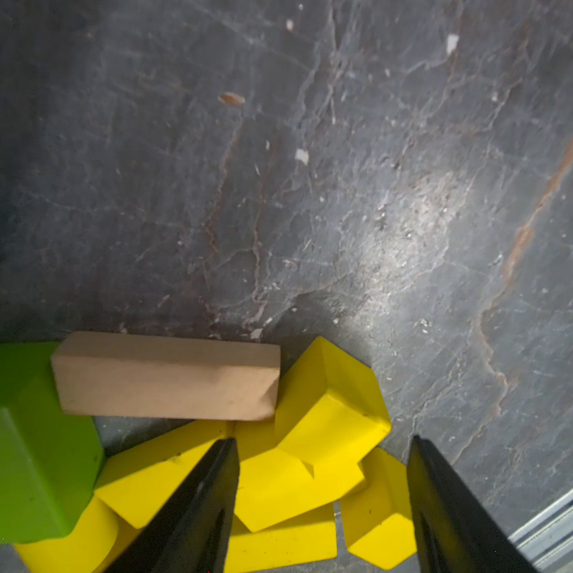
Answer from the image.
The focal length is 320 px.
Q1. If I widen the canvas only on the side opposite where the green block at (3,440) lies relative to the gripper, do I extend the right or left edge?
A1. Right.

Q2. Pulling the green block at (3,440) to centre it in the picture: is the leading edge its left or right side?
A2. Right.

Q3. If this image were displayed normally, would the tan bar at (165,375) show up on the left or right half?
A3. Left.

